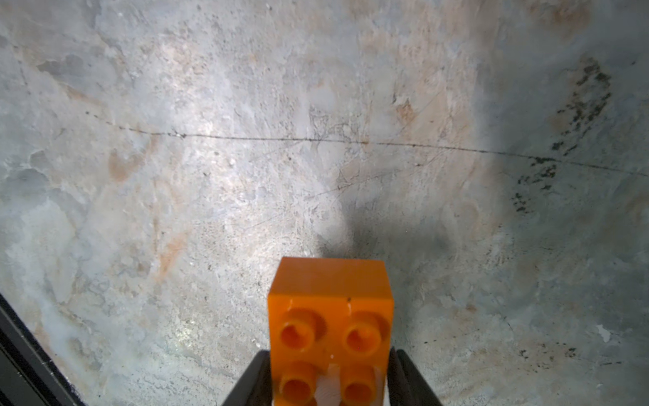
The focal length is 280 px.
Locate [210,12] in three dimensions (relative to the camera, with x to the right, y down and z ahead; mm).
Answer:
(-42, -65, 103)

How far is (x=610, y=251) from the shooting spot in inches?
4.91

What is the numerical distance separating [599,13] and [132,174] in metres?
0.189

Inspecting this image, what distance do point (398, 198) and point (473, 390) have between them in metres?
0.111

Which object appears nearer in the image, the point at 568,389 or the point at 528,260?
the point at 528,260

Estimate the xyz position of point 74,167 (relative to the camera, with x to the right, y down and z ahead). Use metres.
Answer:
(-0.110, -0.014, 0.123)

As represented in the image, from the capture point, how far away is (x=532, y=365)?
144mm

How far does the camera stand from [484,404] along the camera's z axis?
153 millimetres

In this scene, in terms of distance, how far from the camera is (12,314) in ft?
0.485

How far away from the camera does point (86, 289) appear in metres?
0.141

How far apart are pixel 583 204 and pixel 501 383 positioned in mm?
94

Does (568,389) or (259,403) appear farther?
(568,389)

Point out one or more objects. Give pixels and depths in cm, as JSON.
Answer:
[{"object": "table", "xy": [220, 132], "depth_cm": 11.6}]

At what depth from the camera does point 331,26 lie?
10.3 cm

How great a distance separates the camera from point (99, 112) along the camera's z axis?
11.5 centimetres

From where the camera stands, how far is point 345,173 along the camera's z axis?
119mm

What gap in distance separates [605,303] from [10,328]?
0.302 m

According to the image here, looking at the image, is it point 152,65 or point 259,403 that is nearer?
point 259,403
